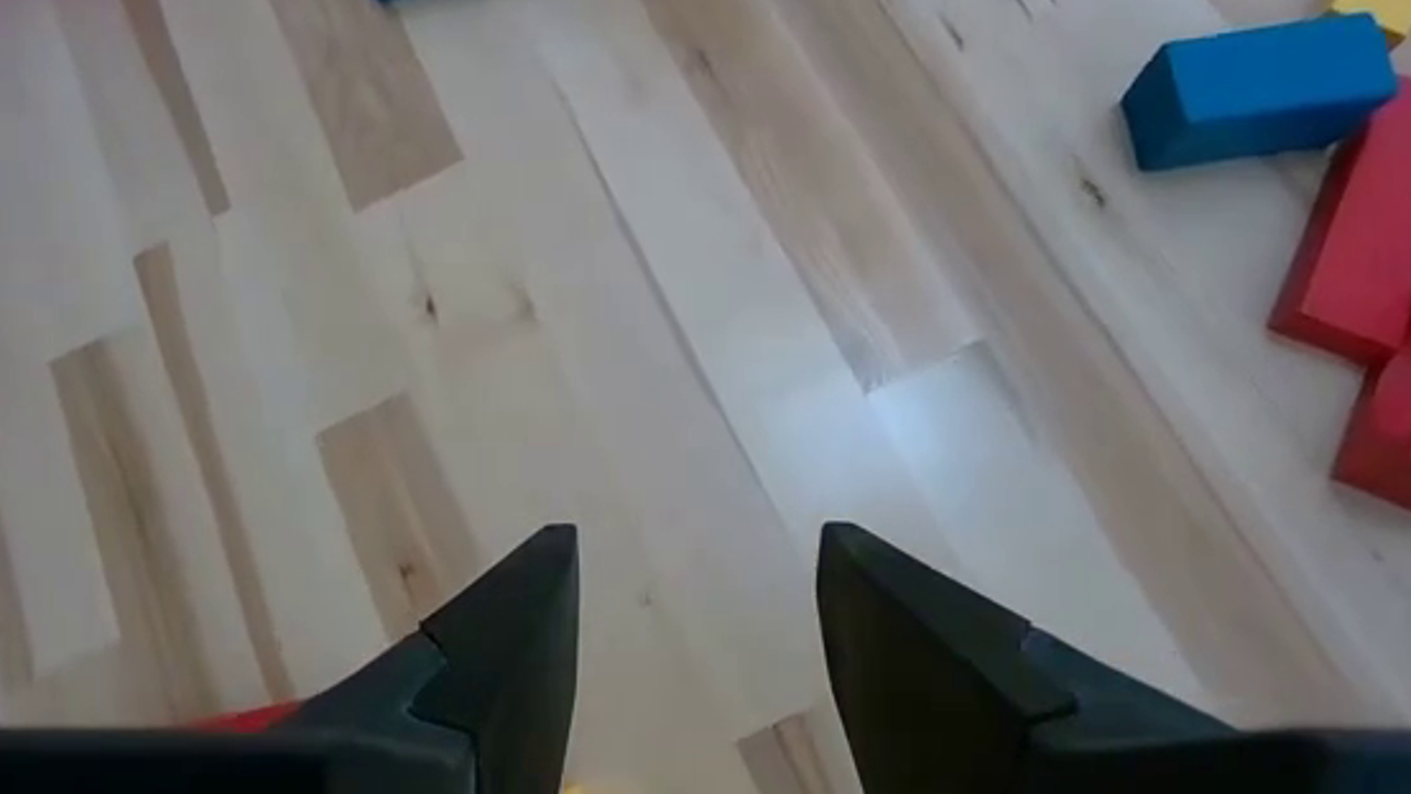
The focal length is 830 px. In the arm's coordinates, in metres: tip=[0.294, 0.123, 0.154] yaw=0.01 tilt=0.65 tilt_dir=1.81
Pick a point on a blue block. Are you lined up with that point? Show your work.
Blue block: pixel (1254, 93)
Going straight down, the gripper lands at: (737, 613)
Gap right in the image ≈ 0.163 m
Gap up in the image ≈ 0.151 m
Image right, in the arm's axes = (cos(yaw), sin(yaw)) = (cos(0.01), sin(0.01)) = (1.000, 0.010)
Image up, in the arm's axes = (-sin(yaw), cos(yaw)) = (-0.010, 1.000)
Move = gap right · image right + gap up · image up = 0.163 · (1.000, 0.010) + 0.151 · (-0.010, 1.000) = (0.161, 0.153) m
Goal = tip + move = (0.294, 0.123) + (0.161, 0.153) = (0.455, 0.276) m
Distance to move = √(0.161² + 0.153²) = 0.222 m
Lined up (within 0.02 m)? 0.222 ≥ 0.02, so no
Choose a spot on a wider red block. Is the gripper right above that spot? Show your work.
Wider red block: pixel (1345, 310)
Going straight down, the gripper lands at: (737, 613)
Gap right in the image ≈ 0.185 m
Gap up in the image ≈ 0.086 m
Image right, in the arm's axes = (cos(yaw), sin(yaw)) = (cos(0.01), sin(0.01)) = (1.000, 0.010)
Image up, in the arm's axes = (-sin(yaw), cos(yaw)) = (-0.010, 1.000)
Move = gap right · image right + gap up · image up = 0.185 · (1.000, 0.010) + 0.086 · (-0.010, 1.000) = (0.184, 0.088) m
Goal = tip + move = (0.294, 0.123) + (0.184, 0.088) = (0.478, 0.211) m
Distance to move = √(0.184² + 0.088²) = 0.204 m
Lined up (within 0.02 m)? 0.204 ≥ 0.02, so no
